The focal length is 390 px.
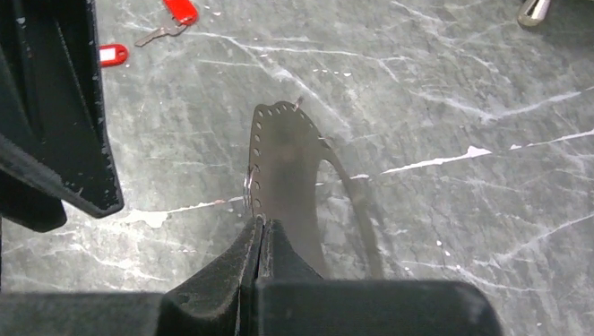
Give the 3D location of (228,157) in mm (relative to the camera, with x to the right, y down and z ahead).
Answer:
(-62, -9, 344)

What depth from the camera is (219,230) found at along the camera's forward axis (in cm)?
32.3

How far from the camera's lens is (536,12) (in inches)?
15.07

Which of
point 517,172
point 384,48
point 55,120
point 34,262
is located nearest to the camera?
point 55,120

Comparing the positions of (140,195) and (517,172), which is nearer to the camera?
(140,195)

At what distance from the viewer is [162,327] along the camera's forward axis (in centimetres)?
3.4

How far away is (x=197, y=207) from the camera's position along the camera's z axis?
328 mm

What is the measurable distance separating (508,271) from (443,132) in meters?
0.131

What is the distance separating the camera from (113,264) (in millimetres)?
310

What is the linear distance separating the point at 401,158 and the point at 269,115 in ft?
0.412

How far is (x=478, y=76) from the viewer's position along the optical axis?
380 millimetres

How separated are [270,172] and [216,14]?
0.174 m

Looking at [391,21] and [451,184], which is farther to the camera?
[391,21]

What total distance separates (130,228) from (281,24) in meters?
0.240

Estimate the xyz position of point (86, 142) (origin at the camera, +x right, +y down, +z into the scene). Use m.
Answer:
(-0.071, -0.008, 0.127)

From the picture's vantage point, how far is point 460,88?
37.6cm

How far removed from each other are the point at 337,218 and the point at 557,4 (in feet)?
1.061

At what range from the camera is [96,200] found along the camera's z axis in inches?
4.97

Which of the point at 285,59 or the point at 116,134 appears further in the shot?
the point at 285,59

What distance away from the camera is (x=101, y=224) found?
32.0cm

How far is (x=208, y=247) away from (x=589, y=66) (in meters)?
0.400

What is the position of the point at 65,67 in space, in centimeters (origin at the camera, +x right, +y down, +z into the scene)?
(-7.7, -3.3, 12.6)

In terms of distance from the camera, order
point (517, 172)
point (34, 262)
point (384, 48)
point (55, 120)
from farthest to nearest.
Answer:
1. point (384, 48)
2. point (517, 172)
3. point (34, 262)
4. point (55, 120)
